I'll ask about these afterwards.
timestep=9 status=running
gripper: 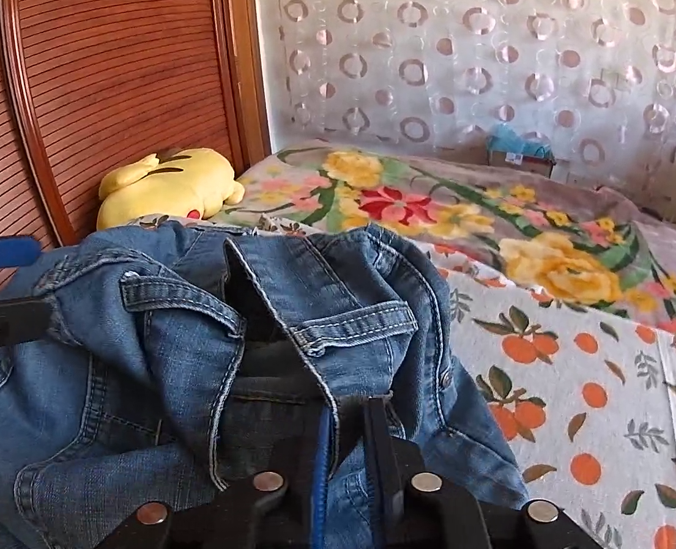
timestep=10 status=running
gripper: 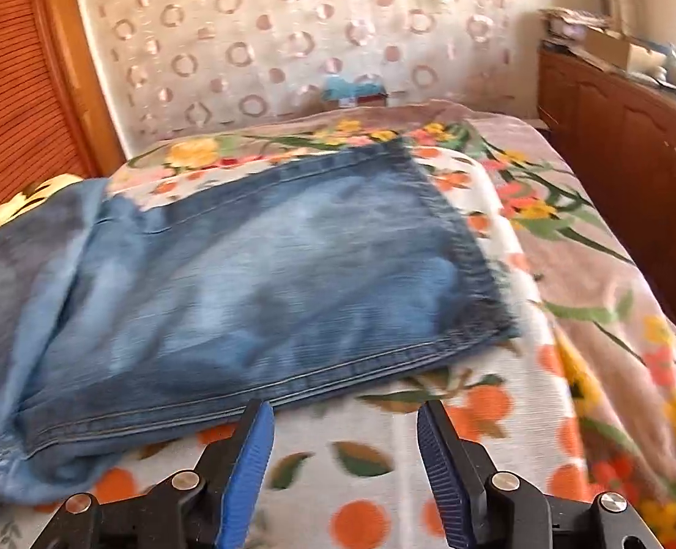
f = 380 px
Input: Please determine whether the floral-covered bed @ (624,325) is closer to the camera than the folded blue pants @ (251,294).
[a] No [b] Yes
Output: a
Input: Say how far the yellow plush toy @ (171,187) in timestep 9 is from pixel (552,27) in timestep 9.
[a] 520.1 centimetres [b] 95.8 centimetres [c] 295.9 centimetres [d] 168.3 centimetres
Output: d
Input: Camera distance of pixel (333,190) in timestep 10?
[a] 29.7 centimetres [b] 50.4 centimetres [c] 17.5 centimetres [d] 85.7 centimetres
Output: a
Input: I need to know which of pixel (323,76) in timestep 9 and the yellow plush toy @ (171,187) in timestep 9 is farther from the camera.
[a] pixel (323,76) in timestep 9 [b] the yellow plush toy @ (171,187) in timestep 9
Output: a
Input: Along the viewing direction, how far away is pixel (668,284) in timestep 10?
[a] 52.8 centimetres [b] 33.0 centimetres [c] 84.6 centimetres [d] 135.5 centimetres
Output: c
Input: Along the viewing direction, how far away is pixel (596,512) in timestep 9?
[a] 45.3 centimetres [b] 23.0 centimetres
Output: b
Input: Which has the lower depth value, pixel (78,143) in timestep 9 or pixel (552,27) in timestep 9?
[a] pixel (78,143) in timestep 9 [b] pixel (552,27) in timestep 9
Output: a
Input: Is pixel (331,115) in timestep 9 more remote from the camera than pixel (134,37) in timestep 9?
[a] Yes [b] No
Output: a
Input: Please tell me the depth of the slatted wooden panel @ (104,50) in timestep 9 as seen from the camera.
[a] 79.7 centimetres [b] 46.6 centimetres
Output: a
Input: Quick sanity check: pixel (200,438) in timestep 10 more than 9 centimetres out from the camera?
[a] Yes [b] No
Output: a
